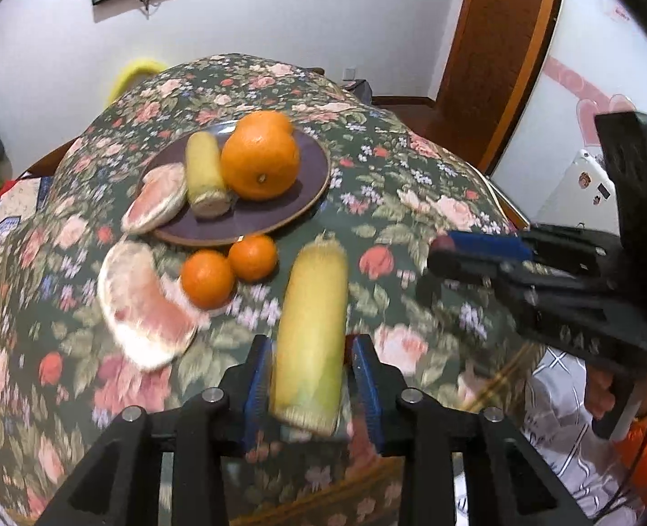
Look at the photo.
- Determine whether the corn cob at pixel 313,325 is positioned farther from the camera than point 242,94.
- no
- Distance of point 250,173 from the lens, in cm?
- approximately 20.1 centimeters
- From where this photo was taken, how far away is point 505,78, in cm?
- approximately 125.4 centimeters
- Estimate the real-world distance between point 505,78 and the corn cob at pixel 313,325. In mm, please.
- approximately 2099 millimeters
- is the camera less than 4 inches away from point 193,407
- yes
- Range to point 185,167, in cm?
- approximately 22.7 centimeters
